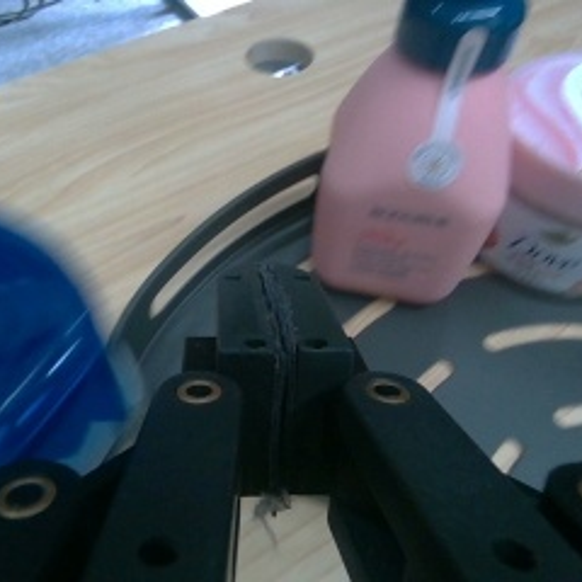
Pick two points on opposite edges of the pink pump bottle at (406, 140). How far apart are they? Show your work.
Physical size ≈ 6.5 cm
Edge pixels: (332, 127), (509, 159)
Size in the image = √((509 − 332)² + (159 − 127)²) = 180 px
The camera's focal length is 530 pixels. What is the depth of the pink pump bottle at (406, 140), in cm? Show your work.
Distance = focal length × physical size / size in the image = 530 × 6.5 / 180 = 19.1 cm
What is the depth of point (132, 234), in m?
0.289
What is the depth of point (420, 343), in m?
0.240
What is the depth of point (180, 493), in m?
0.057
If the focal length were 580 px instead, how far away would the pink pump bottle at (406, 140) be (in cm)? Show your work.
Distance = focal length × physical size / size in the image = 580 × 6.5 / 180 = 20.9 cm
